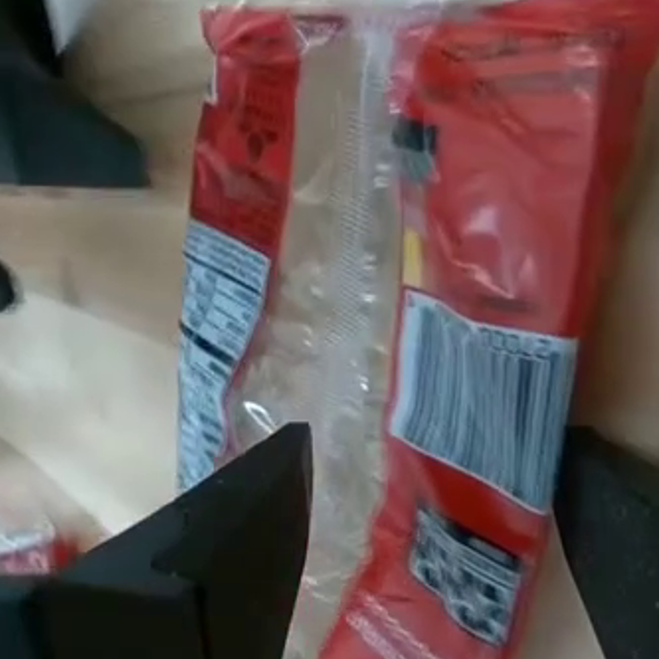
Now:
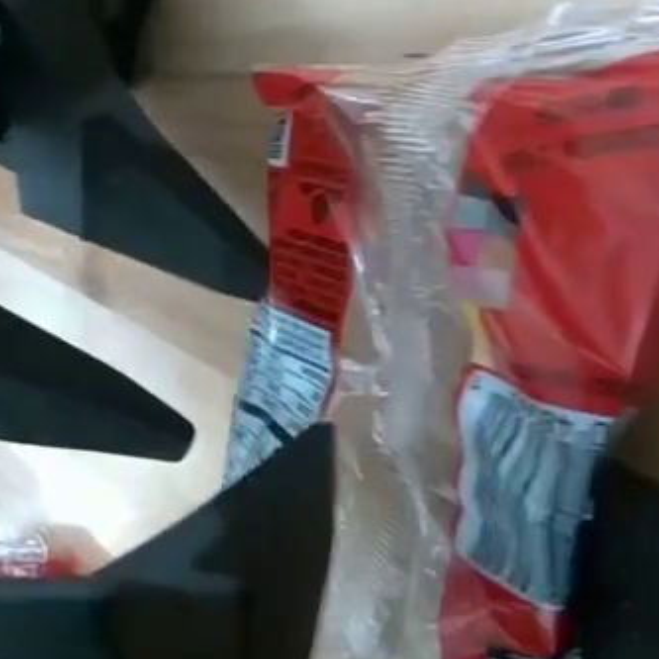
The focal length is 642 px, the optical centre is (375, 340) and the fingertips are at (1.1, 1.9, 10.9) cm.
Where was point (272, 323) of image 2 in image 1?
[203, 240]
